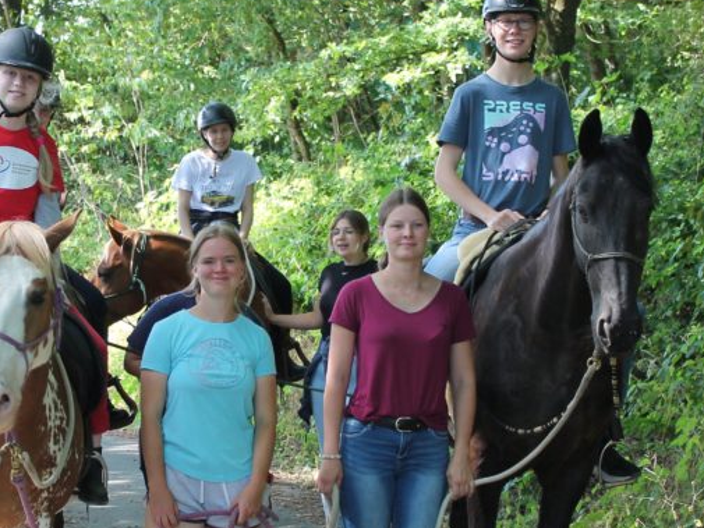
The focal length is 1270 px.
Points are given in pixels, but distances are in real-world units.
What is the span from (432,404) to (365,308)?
0.48m

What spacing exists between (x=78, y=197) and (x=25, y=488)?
18.1 m

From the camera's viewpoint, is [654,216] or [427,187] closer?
[654,216]

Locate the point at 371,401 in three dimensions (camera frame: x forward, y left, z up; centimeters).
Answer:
(515, -8, -56)

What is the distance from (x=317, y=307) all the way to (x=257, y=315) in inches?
28.2

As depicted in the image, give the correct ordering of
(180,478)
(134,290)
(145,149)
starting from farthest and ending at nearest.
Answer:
(145,149), (134,290), (180,478)

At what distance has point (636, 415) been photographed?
27.2 ft

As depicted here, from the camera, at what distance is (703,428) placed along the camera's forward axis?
7268 millimetres

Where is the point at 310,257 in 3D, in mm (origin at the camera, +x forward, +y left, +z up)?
(13920, 459, 75)

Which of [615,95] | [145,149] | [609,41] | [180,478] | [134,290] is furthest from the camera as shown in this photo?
[145,149]

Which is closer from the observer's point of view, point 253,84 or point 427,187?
point 427,187

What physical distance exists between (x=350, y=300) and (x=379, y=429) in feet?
1.77

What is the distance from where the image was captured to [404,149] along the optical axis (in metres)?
14.1

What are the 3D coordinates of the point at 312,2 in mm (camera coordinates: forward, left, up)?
(19706, 612, 4008)

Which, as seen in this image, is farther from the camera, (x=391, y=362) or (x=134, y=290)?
(x=134, y=290)

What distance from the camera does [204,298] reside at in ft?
16.8

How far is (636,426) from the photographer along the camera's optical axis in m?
8.27

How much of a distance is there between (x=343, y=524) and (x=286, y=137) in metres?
17.9

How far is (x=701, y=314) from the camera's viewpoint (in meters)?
8.78

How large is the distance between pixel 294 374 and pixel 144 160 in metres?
14.9

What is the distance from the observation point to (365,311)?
5.21 metres

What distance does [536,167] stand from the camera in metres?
6.61

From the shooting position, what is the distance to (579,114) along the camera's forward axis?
1136cm
